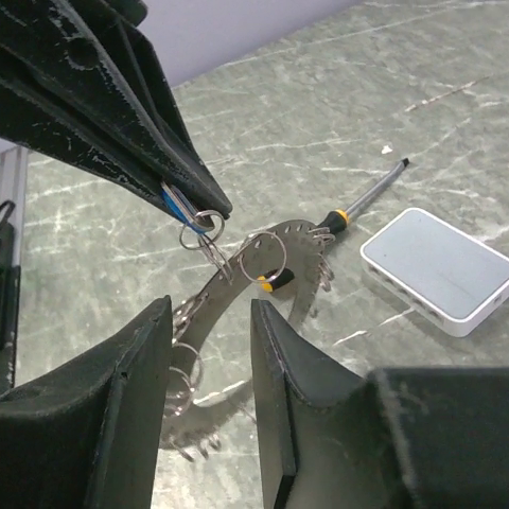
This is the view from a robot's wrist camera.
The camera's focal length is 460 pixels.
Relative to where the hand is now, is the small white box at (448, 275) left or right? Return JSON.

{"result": "right"}

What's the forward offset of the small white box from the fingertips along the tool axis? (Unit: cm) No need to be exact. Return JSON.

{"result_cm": 13}

